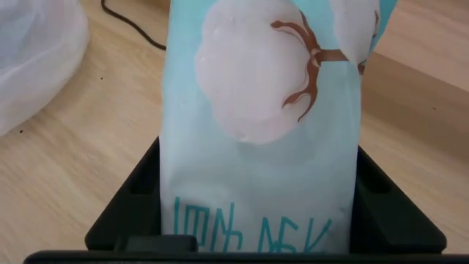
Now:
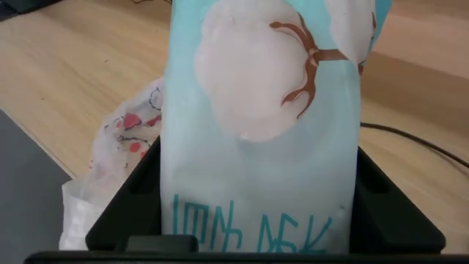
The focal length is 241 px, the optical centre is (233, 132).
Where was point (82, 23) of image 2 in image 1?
out of view
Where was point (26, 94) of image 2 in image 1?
out of view
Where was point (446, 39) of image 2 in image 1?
out of view
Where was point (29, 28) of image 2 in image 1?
out of view
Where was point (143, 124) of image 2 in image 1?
out of view
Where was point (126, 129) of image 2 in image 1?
out of view
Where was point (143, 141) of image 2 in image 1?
out of view
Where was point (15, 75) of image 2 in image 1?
out of view
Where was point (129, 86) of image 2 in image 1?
out of view
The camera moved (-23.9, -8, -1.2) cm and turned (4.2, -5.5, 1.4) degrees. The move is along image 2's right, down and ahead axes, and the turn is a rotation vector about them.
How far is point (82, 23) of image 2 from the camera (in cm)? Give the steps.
Match in image 1: out of view, so can't triangulate
Estimated depth ≈ 63.2 cm
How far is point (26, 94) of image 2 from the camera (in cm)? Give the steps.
Match in image 1: out of view, so can't triangulate
Estimated depth ≈ 43.8 cm
